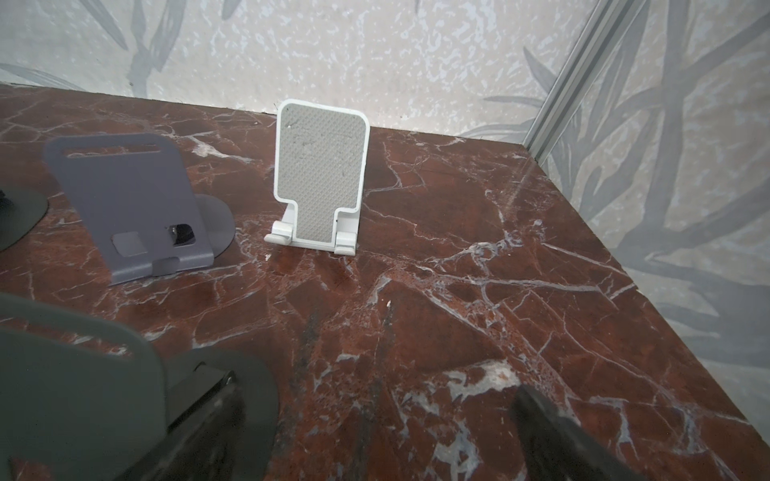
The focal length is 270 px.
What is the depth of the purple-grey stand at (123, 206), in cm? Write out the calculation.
True span ≈ 6.3 cm
Opposite edges: (86, 227), (186, 172)
Span in the image = sqrt((186 - 86)^2 + (227 - 172)^2) = 114 px
Depth = focal length * true span / span in the image = 270 * 6.3 / 114 = 14.9 cm
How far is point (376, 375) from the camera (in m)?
0.171
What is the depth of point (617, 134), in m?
0.339
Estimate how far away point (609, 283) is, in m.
0.255
